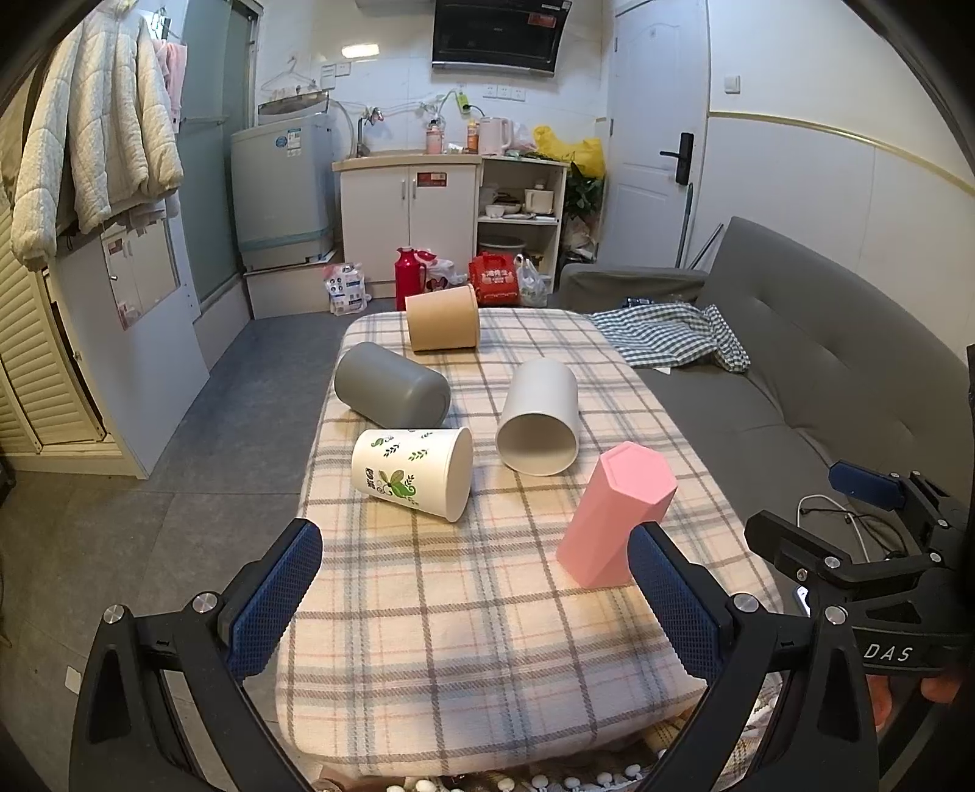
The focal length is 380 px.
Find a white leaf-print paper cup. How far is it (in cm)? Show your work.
Location: (415, 480)
Edge pixels: (411, 430), (411, 509)
Size in the image = 509 - 430 = 79 px
Real size ≈ 5.8 cm
Depth = focal length × real size / size in the image = 380 × 5.8 / 79 = 27.9 cm
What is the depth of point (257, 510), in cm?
86.5
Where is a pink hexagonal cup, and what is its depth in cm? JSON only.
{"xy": [616, 518], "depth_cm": 20.6}
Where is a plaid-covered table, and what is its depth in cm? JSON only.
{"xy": [488, 610], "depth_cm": 23.2}
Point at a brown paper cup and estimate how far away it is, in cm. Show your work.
Location: (442, 318)
Edge pixels: (408, 327), (478, 316)
Size in the image = √((478 - 408)² + (327 - 316)²) = 71 px
Real size ≈ 8.7 cm
Depth = focal length × real size / size in the image = 380 × 8.7 / 71 = 46.6 cm
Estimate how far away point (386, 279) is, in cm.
191.1
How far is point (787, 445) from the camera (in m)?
0.671
